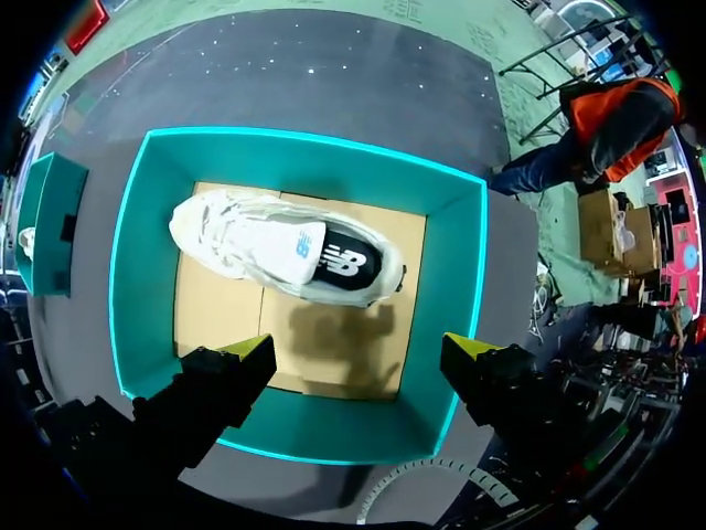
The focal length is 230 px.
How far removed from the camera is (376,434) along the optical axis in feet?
0.71

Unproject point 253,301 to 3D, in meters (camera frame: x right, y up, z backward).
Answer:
(-0.140, -0.064, -0.286)

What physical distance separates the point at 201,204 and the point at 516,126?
2.15 m

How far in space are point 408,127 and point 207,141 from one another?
4.221 feet

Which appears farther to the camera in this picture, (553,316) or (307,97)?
(553,316)

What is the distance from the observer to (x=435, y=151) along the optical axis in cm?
122.4

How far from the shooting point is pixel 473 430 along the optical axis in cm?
33.3

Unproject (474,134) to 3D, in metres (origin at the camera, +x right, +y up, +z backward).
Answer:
(0.794, 0.814, -1.297)

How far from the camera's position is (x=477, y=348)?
3.52 inches

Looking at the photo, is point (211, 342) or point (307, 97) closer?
point (211, 342)

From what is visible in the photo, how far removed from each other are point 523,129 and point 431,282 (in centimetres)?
203.9

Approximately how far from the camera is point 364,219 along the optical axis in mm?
317

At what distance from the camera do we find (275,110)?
105.5cm

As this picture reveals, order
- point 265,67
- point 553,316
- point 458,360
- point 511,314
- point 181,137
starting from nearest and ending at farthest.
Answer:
point 458,360, point 181,137, point 511,314, point 265,67, point 553,316

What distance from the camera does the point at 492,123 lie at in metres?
1.34

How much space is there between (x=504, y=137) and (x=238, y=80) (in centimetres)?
183.3

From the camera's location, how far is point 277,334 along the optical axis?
0.29m

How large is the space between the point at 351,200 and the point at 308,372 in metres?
0.24

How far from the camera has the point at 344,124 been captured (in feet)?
3.75

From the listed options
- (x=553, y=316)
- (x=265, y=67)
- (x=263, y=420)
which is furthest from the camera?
(x=553, y=316)

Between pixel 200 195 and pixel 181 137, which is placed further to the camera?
pixel 200 195

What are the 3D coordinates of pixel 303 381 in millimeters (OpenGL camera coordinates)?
(-76, -178, -287)

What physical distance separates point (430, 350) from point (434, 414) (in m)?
0.08
